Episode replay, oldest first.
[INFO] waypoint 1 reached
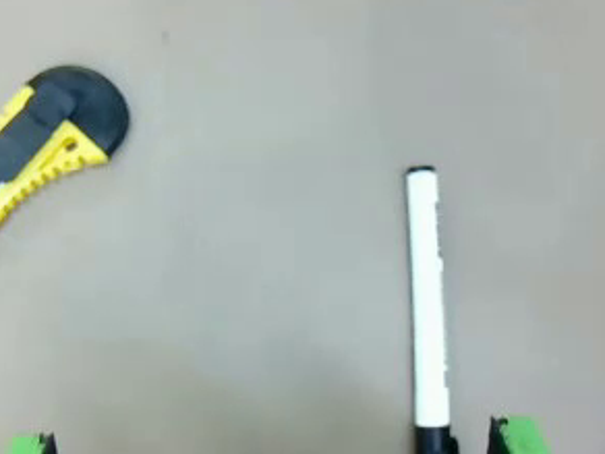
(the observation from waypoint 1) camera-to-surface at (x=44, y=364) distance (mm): 230
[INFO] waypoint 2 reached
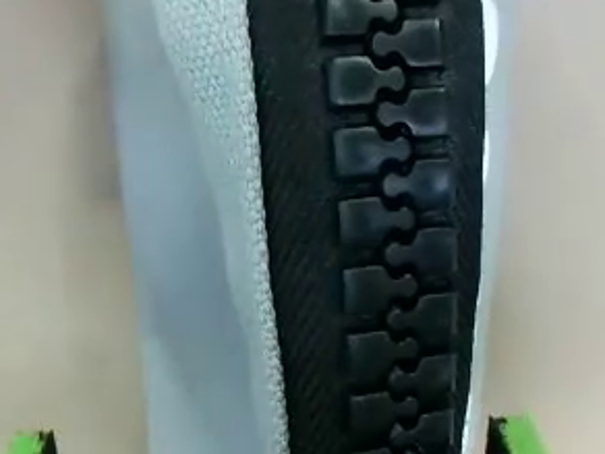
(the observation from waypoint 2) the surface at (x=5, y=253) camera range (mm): 177
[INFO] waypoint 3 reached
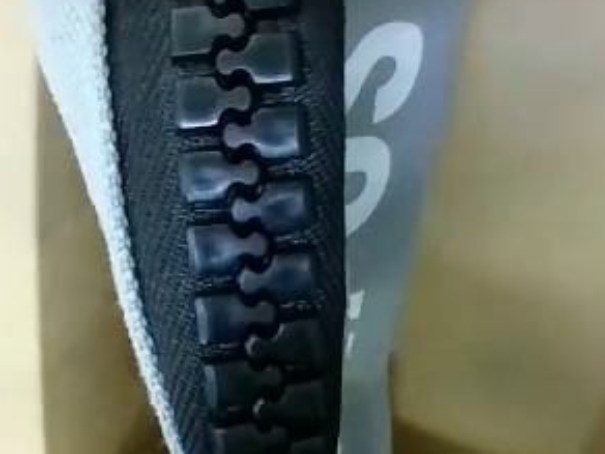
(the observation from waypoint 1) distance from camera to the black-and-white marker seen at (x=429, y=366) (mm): 252
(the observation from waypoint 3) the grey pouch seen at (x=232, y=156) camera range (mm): 75
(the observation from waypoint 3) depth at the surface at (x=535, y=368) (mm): 223
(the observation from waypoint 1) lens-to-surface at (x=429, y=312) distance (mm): 254
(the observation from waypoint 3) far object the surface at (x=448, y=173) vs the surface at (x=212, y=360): surface at (x=448, y=173)
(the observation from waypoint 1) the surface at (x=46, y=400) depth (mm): 228
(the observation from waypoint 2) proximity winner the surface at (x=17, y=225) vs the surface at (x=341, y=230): surface at (x=341, y=230)
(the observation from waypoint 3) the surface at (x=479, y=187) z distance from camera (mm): 209
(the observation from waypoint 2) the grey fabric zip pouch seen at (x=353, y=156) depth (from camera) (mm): 87
